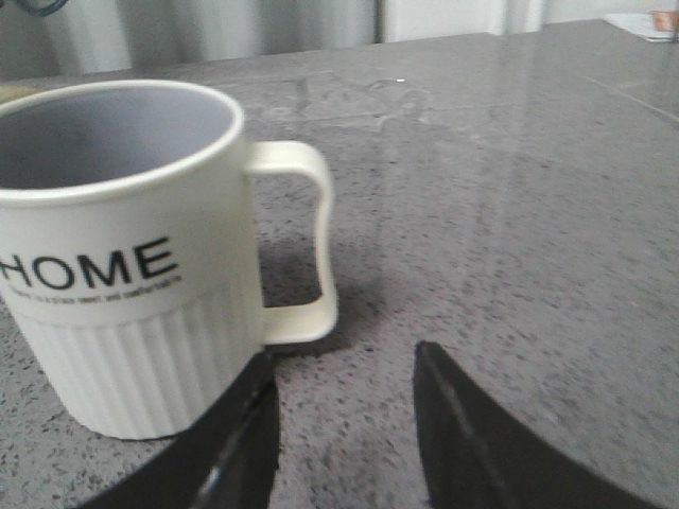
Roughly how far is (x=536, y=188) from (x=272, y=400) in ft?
0.846

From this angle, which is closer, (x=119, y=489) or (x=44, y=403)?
(x=119, y=489)

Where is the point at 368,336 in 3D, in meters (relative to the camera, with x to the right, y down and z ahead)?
(0.013, 0.038, 0.212)

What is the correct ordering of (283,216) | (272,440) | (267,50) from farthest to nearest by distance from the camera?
(267,50)
(283,216)
(272,440)

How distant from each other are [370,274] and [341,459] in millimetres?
96

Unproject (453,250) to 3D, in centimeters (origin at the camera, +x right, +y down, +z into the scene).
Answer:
(5.8, 0.4, 26.0)

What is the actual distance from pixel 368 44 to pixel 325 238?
18.22 inches

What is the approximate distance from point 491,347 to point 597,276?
0.246 feet

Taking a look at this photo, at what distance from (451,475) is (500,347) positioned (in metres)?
0.134

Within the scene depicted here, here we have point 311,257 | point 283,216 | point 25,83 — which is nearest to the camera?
point 311,257

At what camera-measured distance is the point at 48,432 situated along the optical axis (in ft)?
0.580

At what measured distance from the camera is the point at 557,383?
0.193 meters

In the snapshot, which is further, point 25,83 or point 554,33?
point 554,33

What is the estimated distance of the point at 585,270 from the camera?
0.247m

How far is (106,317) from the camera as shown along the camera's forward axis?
0.460 feet

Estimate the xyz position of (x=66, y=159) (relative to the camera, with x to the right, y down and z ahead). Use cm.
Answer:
(-9.2, -2.8, 18.0)

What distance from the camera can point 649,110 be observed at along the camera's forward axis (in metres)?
0.411

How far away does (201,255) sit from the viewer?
0.144 metres

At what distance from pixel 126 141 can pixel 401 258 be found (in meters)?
0.134

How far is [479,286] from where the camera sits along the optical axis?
0.238m

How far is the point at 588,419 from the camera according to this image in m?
0.181

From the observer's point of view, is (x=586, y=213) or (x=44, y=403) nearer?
(x=44, y=403)

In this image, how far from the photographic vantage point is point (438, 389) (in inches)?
3.55
